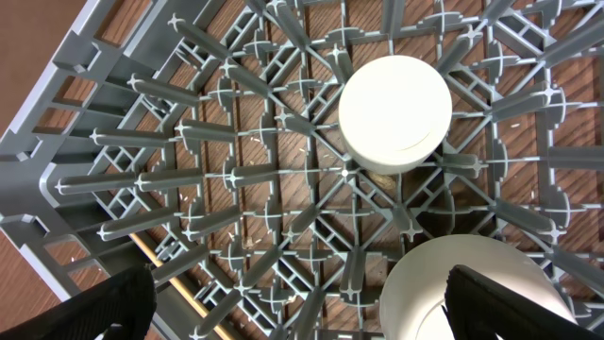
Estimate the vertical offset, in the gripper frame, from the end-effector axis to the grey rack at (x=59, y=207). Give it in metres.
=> down by 0.084 metres
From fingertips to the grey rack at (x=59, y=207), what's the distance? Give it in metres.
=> approx 0.304 metres
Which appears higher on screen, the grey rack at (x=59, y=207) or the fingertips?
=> the grey rack at (x=59, y=207)
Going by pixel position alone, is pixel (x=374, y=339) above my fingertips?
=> no
